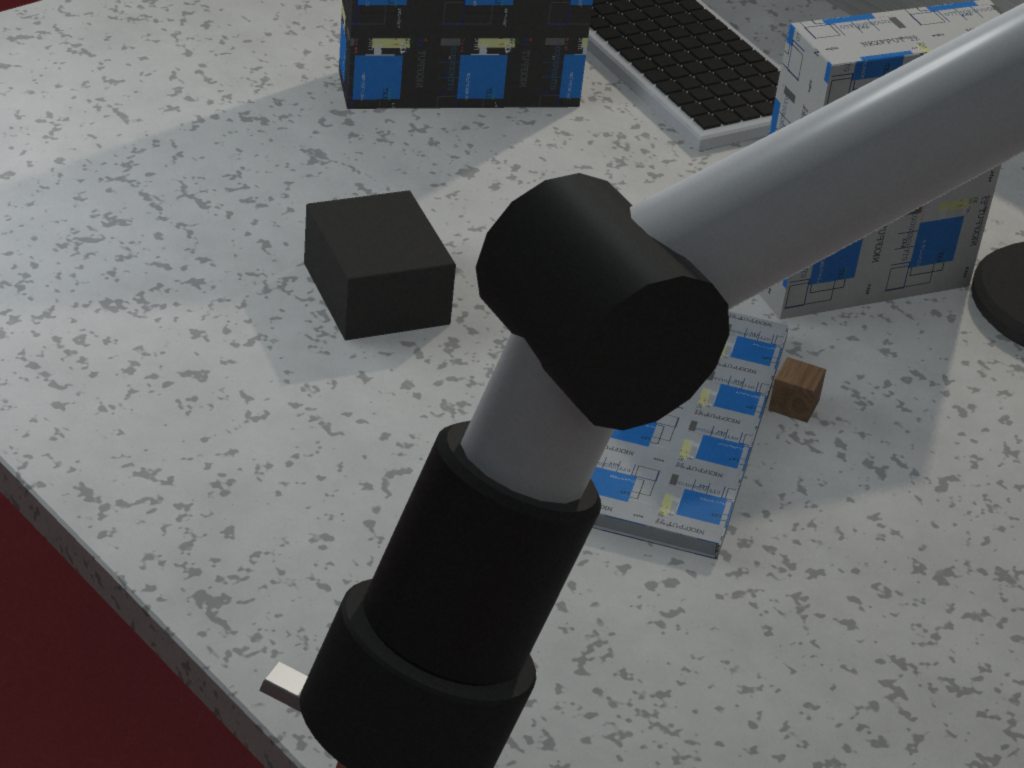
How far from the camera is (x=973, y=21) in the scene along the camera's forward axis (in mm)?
1518

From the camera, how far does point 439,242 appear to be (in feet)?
4.991

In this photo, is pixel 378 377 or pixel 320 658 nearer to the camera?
pixel 320 658

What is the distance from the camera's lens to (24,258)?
1.551 metres

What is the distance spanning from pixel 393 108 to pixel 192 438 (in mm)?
445

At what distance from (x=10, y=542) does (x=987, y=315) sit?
1.096m

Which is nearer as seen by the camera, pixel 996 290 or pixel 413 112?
pixel 996 290

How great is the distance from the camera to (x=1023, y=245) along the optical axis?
5.416ft

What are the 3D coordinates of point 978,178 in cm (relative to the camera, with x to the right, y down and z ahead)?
(33.1, -14.6, 156.7)

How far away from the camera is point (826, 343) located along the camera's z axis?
1558mm

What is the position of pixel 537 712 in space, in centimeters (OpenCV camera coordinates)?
(1.4, 18.6, 124.7)

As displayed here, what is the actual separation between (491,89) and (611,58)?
126 mm

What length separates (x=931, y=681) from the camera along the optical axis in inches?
51.03

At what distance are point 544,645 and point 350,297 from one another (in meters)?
0.315

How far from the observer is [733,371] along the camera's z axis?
4.918ft

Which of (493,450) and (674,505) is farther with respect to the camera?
(674,505)

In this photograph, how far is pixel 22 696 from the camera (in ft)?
6.820
